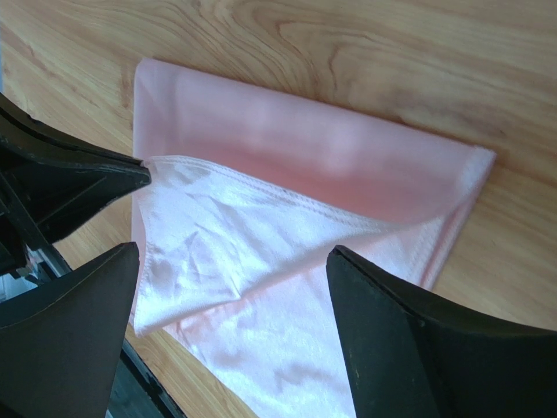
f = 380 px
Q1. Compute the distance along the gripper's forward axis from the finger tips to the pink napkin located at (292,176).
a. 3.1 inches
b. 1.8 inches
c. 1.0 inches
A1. a

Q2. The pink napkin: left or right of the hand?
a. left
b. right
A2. b

